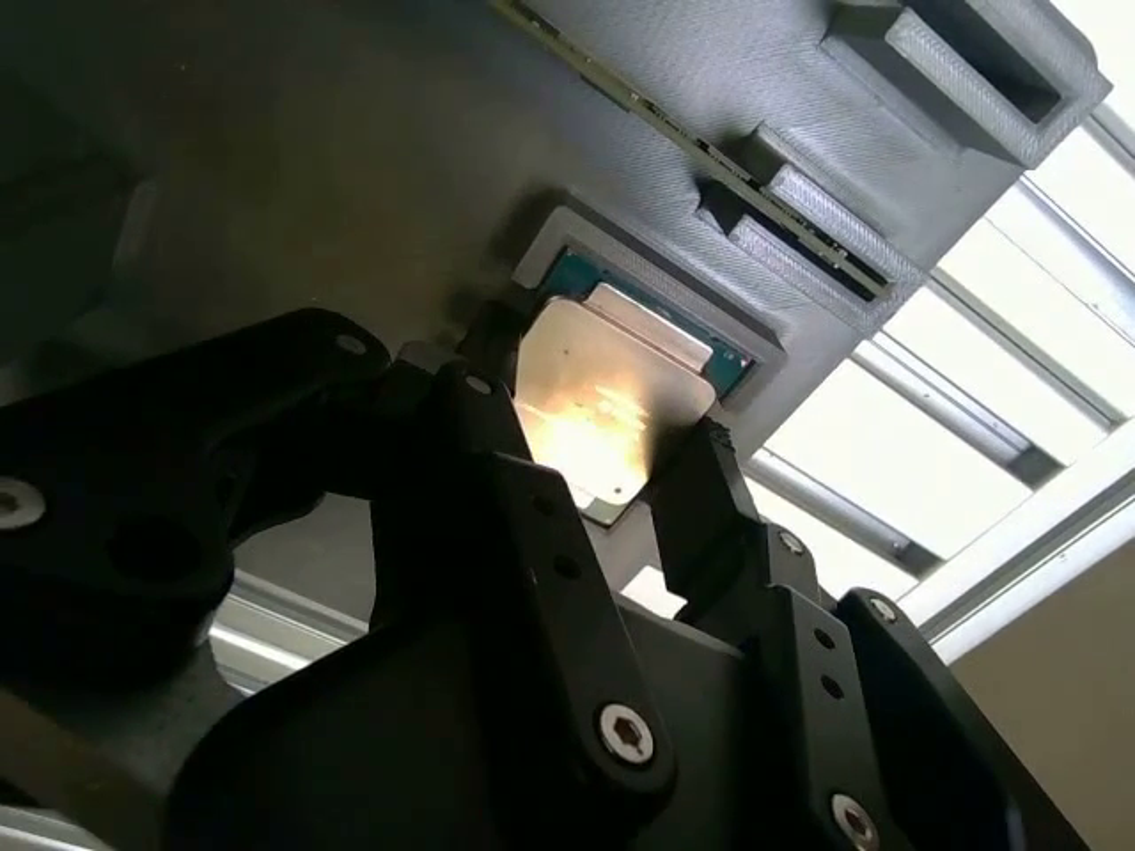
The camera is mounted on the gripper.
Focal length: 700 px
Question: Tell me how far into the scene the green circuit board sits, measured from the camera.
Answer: 5.3 inches

